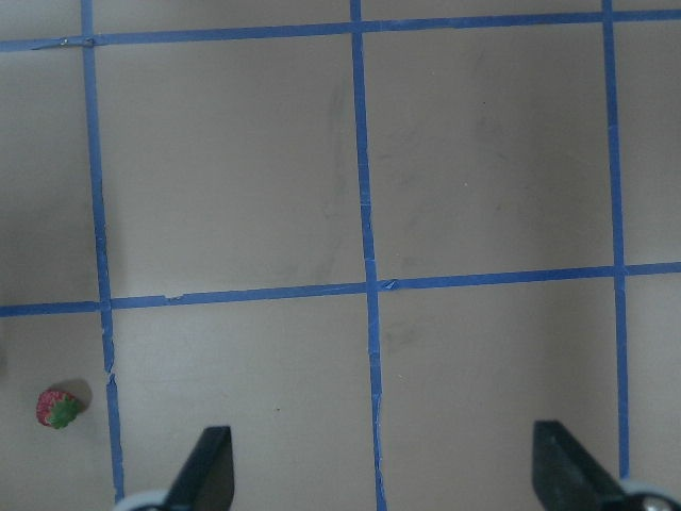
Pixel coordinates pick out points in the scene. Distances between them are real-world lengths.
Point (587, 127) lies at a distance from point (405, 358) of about 0.272 m.
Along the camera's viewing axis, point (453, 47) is 0.449 m out.
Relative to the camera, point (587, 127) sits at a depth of 0.456 m.
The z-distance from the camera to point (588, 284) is 0.463 m.
